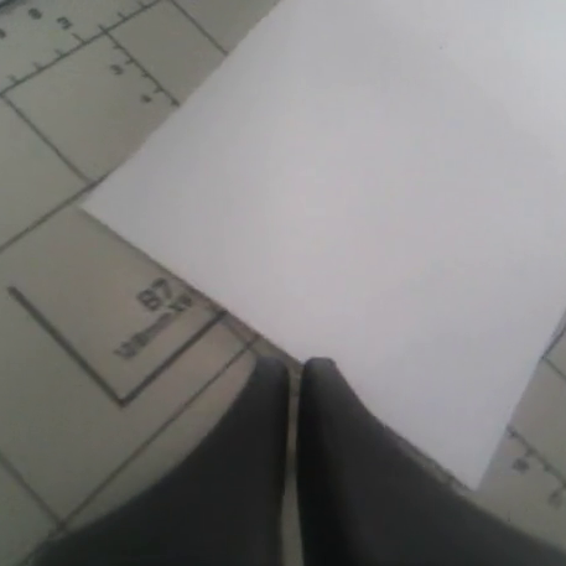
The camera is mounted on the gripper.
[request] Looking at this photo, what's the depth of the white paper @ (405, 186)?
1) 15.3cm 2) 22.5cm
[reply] 1) 15.3cm
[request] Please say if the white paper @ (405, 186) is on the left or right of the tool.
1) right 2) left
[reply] 1) right
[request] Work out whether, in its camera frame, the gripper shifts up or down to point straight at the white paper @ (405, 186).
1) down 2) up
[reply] 2) up
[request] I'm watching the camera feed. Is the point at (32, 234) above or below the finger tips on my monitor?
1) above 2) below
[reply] 1) above
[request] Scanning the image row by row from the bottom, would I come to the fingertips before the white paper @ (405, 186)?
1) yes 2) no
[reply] 1) yes
